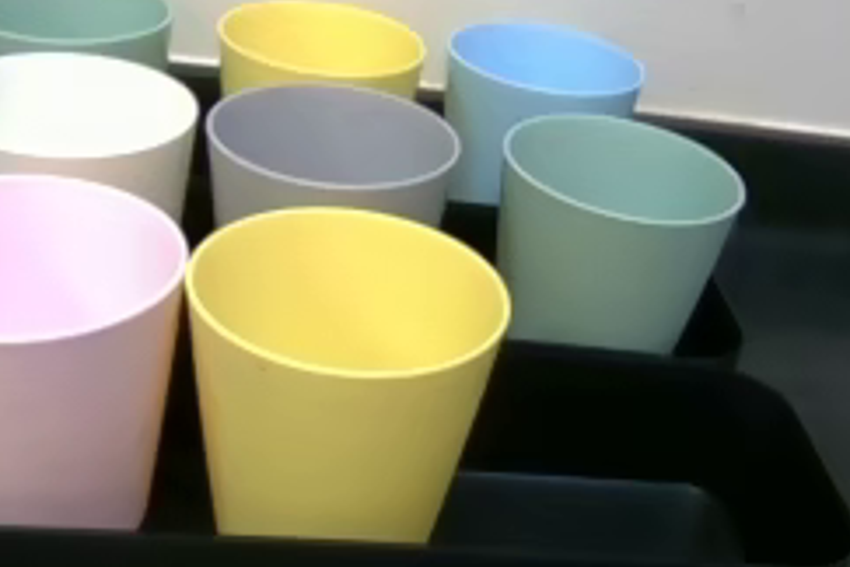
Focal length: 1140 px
1. If a scanner moves across this frame right to left, which of the pink cup near 12,271 or the yellow cup near 351,306 gets scanned earlier?
the yellow cup
2. Trimming a strip off just one side edge, which side, right or left, would you crop to cut out the yellow cup near 351,306 but keep the pink cup near 12,271?
right
3. Is the horizontal gap from the black tray near 648,523 to the left edge bigger than half the image width?
yes
